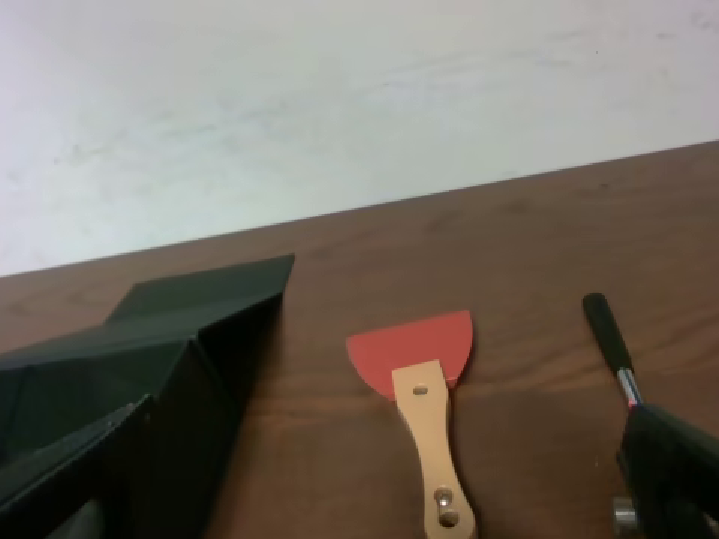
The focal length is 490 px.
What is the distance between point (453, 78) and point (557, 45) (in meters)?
0.115

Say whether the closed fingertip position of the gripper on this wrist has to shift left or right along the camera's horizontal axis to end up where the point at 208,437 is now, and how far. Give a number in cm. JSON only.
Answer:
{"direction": "left", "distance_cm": 9.8}

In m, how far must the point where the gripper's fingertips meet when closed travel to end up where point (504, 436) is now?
0.215

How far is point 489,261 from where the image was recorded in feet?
1.469

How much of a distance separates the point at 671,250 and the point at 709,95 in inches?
10.05

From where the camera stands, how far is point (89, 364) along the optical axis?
0.324 metres

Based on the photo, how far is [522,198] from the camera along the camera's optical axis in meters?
0.540

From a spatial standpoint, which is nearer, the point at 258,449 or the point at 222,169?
the point at 258,449

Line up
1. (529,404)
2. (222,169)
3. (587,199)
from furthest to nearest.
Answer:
(222,169) > (587,199) > (529,404)

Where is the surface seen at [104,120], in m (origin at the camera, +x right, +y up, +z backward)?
(-0.296, 0.173, -0.577)

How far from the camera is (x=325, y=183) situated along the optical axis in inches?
23.60

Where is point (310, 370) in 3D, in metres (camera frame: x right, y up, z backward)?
(-0.037, -0.078, -0.379)

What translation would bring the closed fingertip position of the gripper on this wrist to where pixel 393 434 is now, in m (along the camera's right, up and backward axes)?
(0.017, -0.070, -0.211)

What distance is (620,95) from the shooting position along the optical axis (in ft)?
1.725

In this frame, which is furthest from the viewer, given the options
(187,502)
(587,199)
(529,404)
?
(587,199)

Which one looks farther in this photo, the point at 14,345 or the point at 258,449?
the point at 14,345

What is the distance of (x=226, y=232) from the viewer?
2.117ft

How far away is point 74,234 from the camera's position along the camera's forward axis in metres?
0.664

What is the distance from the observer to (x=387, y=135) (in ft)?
1.859

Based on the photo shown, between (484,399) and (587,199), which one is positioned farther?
(587,199)

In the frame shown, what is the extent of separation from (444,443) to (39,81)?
23.07 inches

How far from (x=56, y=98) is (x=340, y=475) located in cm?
53.9

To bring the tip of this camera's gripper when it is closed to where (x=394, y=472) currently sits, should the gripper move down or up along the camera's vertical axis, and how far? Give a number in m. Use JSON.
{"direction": "down", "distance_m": 0.084}

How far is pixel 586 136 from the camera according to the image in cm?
55.3

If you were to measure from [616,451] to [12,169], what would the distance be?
714mm

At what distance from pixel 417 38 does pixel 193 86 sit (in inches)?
9.89

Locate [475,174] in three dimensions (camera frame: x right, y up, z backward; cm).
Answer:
(14.2, 11.6, -58.6)
